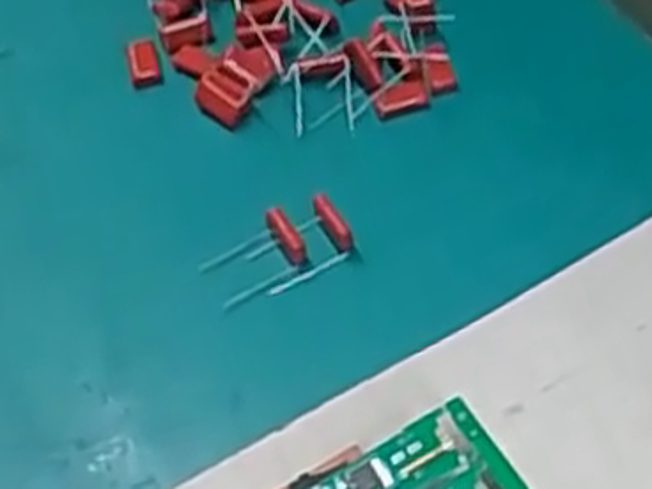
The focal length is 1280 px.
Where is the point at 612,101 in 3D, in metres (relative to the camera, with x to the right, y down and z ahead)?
(0.083, -0.042, 0.369)

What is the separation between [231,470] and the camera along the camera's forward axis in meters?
0.316

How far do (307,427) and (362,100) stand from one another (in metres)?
0.110

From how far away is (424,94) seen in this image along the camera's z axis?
1.243 ft

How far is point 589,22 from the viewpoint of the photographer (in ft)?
1.281

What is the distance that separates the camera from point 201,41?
39.8cm

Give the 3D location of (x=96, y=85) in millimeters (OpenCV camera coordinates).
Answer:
(-70, -48, 392)

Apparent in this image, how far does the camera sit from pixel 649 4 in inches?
15.60

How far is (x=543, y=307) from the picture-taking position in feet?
1.102

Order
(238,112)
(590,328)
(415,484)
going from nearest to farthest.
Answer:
1. (415,484)
2. (590,328)
3. (238,112)

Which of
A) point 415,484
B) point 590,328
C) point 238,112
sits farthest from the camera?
point 238,112

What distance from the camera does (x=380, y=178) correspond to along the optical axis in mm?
370

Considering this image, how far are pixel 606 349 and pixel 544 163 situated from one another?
62 mm

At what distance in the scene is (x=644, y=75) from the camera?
372 millimetres

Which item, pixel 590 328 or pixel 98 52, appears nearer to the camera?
pixel 590 328

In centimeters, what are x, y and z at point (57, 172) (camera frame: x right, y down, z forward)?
(-7.9, -2.1, 38.2)

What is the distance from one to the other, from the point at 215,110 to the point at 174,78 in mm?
21

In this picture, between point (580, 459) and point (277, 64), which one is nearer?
point (580, 459)

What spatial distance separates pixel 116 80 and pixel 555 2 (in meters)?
0.138

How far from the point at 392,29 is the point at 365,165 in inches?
1.78

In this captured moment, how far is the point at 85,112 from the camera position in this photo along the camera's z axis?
0.389 metres

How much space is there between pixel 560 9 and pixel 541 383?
5.18 inches

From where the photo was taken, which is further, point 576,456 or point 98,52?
point 98,52
